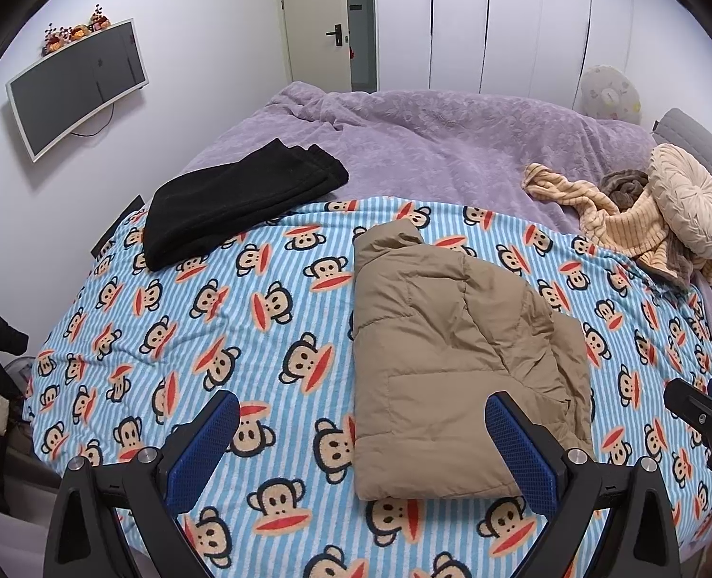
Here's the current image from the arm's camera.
Do you think the spot at (370,157) or the spot at (195,301) is closer to the camera?

the spot at (195,301)

Say the depth of the spot at (542,495).

5.6 cm, roughly.

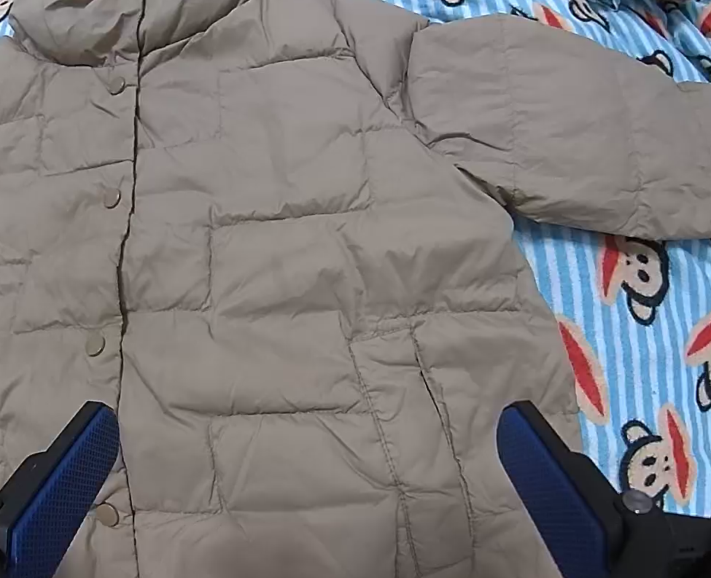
Say the depth of the spot at (249,151).

28.1 cm, roughly.

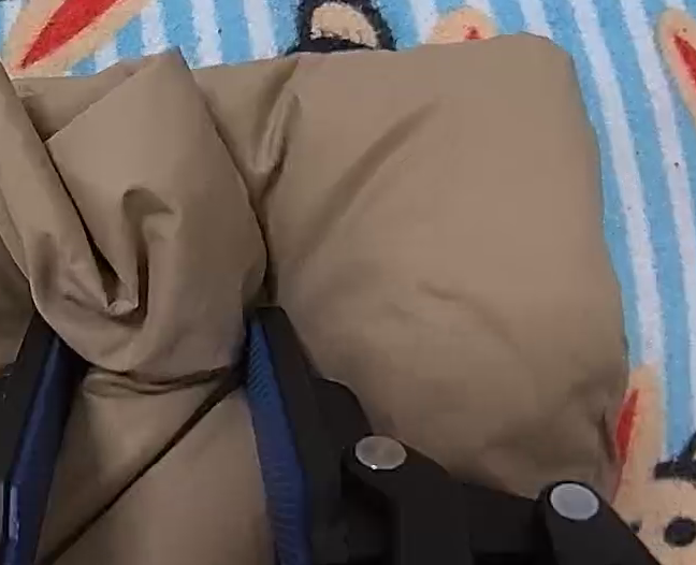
Say the depth of the spot at (164,490).

9.7 cm, roughly.

